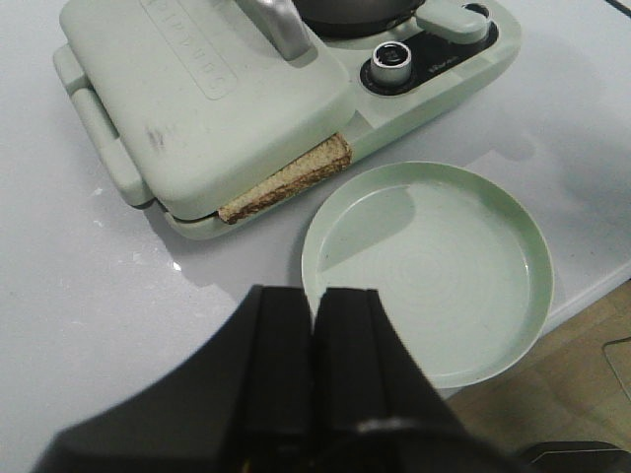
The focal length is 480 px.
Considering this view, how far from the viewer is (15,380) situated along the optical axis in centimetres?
36.7

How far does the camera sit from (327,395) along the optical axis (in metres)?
0.077

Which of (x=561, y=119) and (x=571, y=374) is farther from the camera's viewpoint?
(x=571, y=374)

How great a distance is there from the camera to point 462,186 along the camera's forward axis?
0.406 metres

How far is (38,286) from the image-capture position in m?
0.406

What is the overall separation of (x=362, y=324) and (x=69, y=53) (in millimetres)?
415

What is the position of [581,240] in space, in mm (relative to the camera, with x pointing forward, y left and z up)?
(386, -210, -21)

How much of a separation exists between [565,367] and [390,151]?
0.897 meters

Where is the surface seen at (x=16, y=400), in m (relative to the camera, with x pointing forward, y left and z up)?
(0.359, 0.222, -0.137)

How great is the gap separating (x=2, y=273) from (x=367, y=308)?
1.370ft

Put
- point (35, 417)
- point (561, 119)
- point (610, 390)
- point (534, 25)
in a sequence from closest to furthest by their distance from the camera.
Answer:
point (35, 417) < point (561, 119) < point (534, 25) < point (610, 390)

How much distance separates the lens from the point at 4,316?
1.293ft

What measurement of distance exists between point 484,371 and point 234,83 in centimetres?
26.7

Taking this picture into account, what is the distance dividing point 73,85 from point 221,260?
0.622 feet

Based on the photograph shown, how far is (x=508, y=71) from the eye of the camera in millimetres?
482

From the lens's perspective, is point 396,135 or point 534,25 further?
point 534,25

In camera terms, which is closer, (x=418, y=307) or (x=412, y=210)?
(x=418, y=307)

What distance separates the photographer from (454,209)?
402mm

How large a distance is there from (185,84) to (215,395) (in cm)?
32.2

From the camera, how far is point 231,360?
0.084 m

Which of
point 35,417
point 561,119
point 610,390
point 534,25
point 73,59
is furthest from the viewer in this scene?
point 610,390

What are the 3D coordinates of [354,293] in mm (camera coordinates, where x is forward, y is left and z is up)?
(109, -9, -18)

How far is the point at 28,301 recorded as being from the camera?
400mm
